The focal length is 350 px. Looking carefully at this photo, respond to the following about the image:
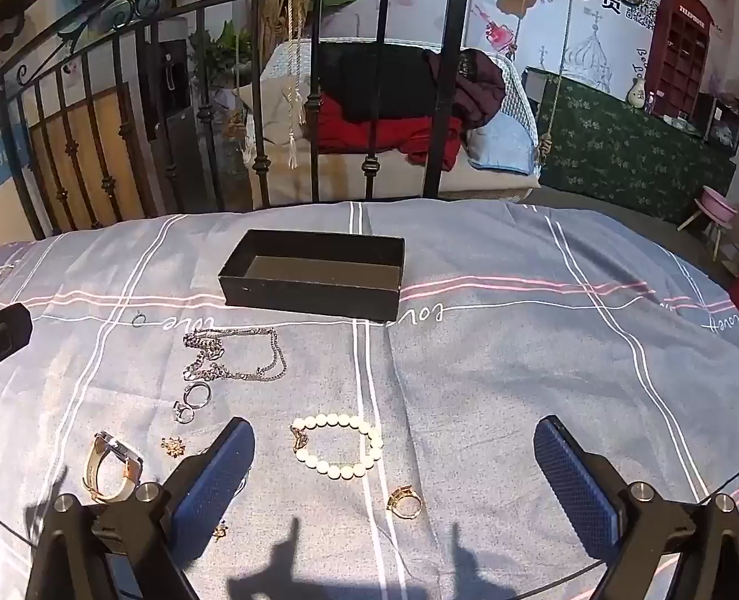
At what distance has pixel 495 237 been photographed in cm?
46.4

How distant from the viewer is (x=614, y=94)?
1690mm

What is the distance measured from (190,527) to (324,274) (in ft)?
1.179

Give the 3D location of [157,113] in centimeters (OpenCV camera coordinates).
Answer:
(-74.4, -65.4, 90.5)

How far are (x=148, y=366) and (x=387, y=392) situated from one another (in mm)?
248

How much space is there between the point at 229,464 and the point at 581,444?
27.7cm

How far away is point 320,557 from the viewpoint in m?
0.181

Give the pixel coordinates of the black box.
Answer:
(311, 282)

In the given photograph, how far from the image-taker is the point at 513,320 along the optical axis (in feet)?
1.123

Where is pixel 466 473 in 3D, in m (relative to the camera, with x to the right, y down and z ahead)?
(0.072, 0.130, 0.228)

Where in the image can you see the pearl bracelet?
[339, 446]

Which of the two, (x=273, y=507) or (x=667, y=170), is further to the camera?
(x=667, y=170)

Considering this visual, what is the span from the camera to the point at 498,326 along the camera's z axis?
33.7cm

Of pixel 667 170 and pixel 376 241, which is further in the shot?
pixel 667 170

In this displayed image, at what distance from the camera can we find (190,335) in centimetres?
33.7

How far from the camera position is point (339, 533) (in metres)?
0.196

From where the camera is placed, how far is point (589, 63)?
5.252 ft

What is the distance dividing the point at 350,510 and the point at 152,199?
2.804 ft
